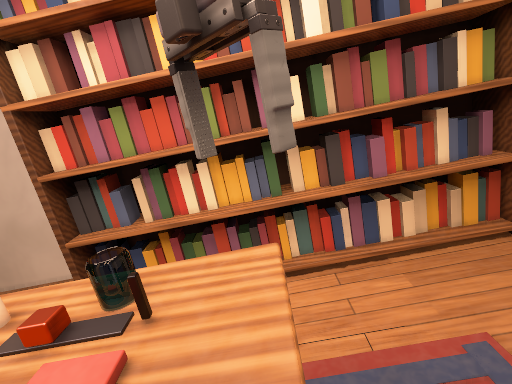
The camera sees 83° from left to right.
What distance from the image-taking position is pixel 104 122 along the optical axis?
1734mm

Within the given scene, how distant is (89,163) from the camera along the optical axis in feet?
5.971

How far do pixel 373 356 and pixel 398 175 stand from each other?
104.4 cm

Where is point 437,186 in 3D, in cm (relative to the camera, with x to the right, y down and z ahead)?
(118.2, -3.6, 187.9)

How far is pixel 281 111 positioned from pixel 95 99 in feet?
6.450

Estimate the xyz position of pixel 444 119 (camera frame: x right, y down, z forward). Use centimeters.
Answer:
(113.5, -43.7, 173.7)

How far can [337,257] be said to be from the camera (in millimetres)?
1865

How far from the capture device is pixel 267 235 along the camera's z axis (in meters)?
1.961

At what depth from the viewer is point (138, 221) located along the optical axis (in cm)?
197.3

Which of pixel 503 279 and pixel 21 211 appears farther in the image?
pixel 21 211

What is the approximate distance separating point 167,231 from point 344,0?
1753 mm

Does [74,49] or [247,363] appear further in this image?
[74,49]

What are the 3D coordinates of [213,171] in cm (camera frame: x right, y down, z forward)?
(-27.0, -13.0, 183.3)

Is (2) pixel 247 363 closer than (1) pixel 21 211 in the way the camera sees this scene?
Yes

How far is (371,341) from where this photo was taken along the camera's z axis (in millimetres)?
1297

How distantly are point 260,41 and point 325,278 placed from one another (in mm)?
1780

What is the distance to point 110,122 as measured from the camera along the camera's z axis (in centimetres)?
173.4

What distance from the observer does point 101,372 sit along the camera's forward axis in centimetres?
42.6

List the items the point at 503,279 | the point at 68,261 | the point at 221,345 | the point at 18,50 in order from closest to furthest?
the point at 221,345, the point at 503,279, the point at 18,50, the point at 68,261

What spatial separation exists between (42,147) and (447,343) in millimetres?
2372

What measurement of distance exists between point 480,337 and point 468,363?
16.6cm

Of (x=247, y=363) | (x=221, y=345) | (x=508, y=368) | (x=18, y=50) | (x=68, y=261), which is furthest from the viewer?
(x=68, y=261)

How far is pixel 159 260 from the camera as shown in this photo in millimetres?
1995
